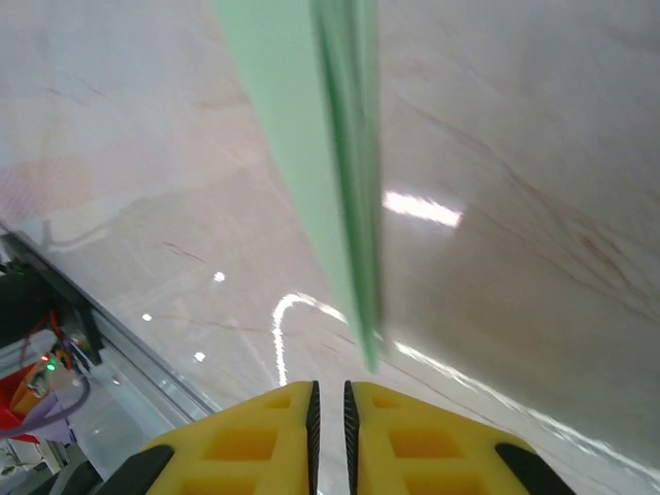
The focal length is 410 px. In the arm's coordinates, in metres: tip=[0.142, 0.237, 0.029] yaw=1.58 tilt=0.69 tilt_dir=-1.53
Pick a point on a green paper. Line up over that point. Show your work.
Green paper: pixel (303, 54)
Spot straight below the gripper: (392, 341)
Gap right in the image ~ -0.028 m
Gap up in the image ~ 0.071 m
Image right, in the arm's axes = (cos(yaw), sin(yaw)) = (cos(1.58), sin(1.58)) = (-0.009, 1.000)
Image up, in the arm's axes = (-sin(yaw), cos(yaw)) = (-1.000, -0.009)
Move = gap right * image right + gap up * image up = -0.028 * (-0.009, 1.000) + 0.071 * (-1.000, -0.009) = (-0.071, -0.029) m
Goal = tip + move = (0.142, 0.237) + (-0.071, -0.029) = (0.071, 0.208) m
Distance to move = sqrt((-0.071)**2 + (-0.029)**2) = 0.077 m
Lined up before moving (within 0.02 m)? 0.077 >= 0.02, so no
